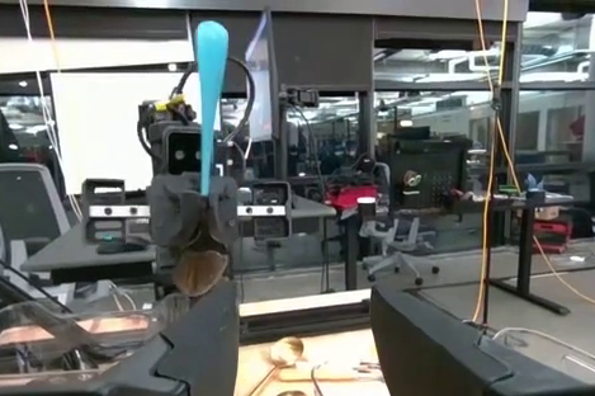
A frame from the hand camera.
- Operator question: is the blue handle near (211, 32) on the right of the gripper? Answer yes or no.
- no
- From the fingertips, how far forward (along the gripper axis) is the blue handle near (211, 32)?
- Approx. 185 mm.
- Measure how far the blue handle near (211, 32) sits above or below the gripper's centerline in the wrist view.
- Around 80 mm up, I think.
